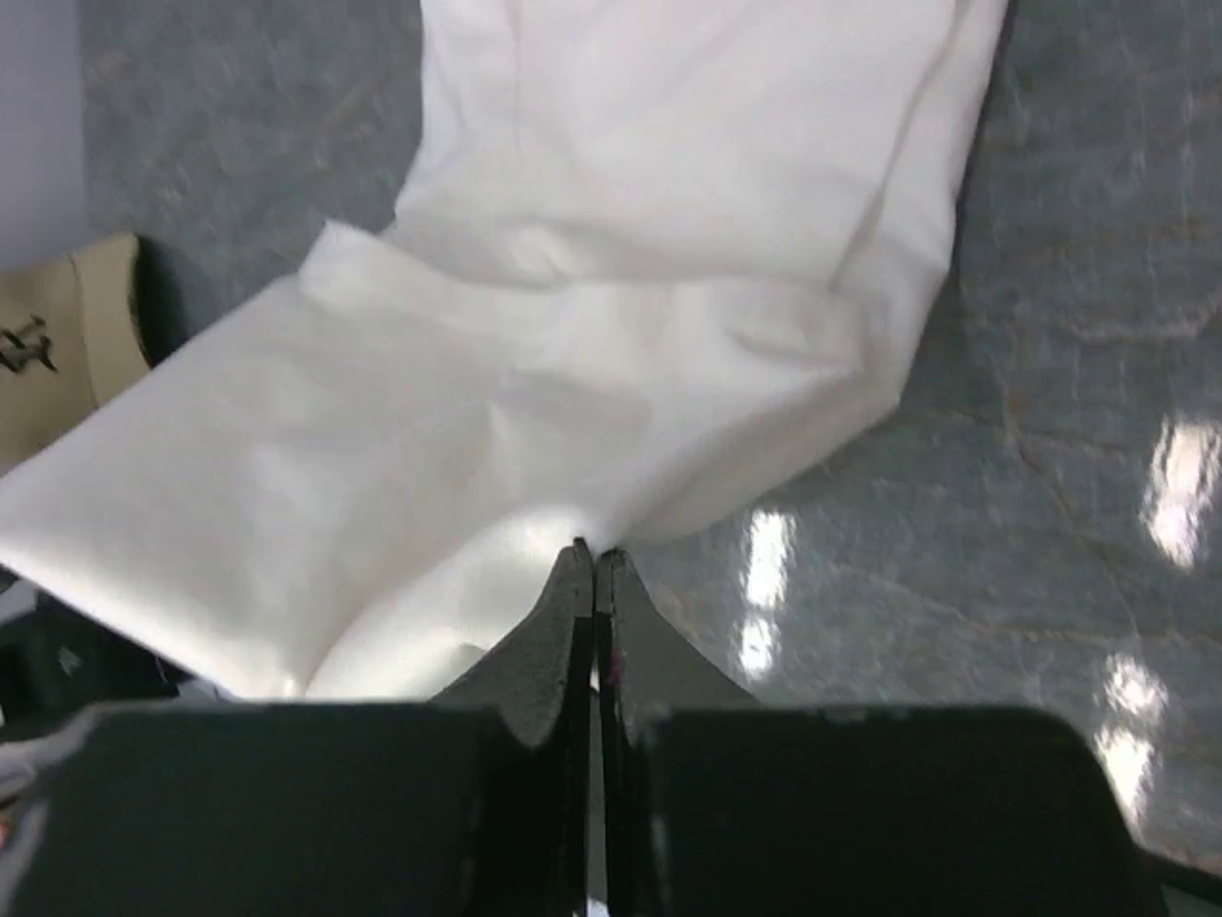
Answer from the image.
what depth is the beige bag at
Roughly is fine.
Approx. 22 inches
